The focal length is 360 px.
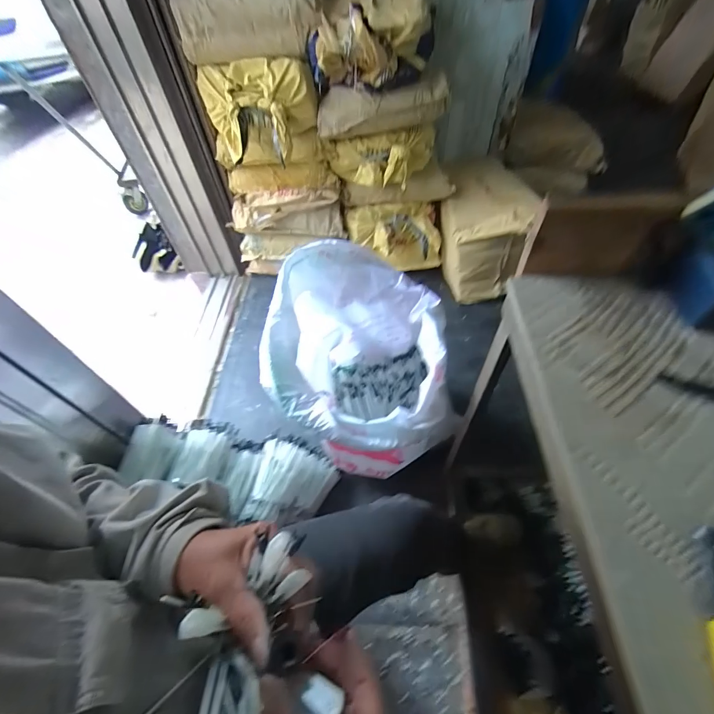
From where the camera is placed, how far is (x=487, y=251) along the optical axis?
136.8cm

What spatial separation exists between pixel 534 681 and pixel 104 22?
1.988 meters

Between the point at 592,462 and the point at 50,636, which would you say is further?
the point at 592,462

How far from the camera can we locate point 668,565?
0.259m

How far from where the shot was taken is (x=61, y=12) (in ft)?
3.472

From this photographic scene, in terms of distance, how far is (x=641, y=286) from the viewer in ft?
1.402

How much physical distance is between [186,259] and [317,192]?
782mm

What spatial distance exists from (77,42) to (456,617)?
6.444 feet

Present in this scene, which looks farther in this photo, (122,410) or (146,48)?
(146,48)

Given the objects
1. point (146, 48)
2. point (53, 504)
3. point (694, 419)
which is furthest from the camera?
point (146, 48)

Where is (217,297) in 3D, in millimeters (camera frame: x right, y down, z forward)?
(-749, -320, 1911)

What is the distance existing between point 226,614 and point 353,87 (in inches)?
56.74

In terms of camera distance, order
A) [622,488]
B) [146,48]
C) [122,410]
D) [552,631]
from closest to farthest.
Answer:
1. [622,488]
2. [552,631]
3. [122,410]
4. [146,48]

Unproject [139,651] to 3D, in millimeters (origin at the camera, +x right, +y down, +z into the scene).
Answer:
(-143, 194, 235)

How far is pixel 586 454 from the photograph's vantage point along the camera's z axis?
1.016ft

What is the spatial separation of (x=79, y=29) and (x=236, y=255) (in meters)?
0.814

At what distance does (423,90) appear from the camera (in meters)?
1.163

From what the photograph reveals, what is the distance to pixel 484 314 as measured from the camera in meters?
1.524

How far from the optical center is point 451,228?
1.353 meters

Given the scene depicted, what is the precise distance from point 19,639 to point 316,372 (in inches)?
37.26

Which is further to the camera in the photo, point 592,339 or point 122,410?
point 122,410

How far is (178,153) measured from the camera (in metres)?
1.354

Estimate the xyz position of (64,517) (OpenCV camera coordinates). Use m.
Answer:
(-0.205, 0.112, 0.250)
